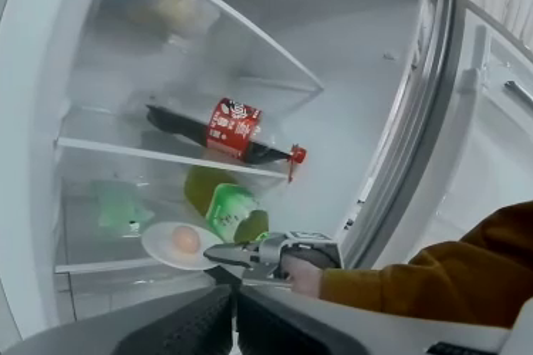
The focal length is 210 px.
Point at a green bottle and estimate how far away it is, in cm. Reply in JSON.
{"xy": [235, 216], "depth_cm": 41.1}
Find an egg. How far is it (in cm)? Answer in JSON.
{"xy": [185, 239], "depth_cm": 35.5}
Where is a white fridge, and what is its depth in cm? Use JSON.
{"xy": [428, 122], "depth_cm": 27.0}
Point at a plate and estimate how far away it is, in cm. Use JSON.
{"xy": [157, 239], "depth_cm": 35.4}
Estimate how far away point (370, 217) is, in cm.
33.1
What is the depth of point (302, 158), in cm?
40.3
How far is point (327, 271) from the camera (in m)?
0.223
